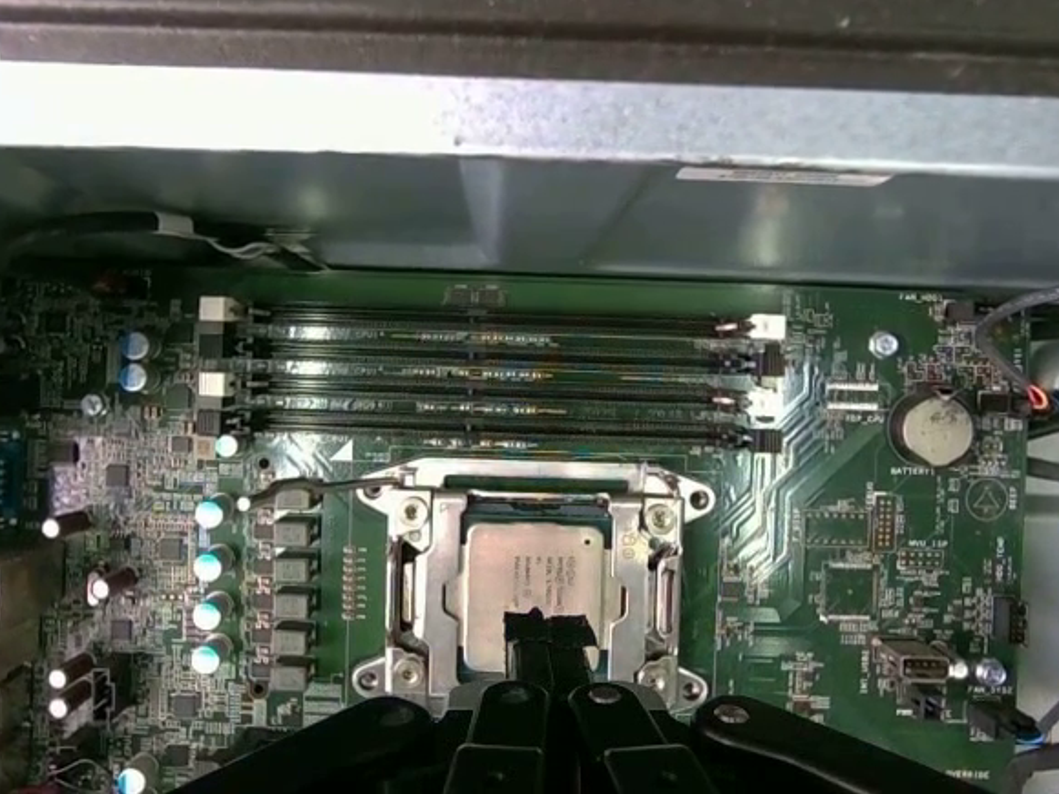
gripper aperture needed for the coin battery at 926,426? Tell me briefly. roughly 2.4 centimetres
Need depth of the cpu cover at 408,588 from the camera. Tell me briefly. Estimated at 20.5 centimetres.
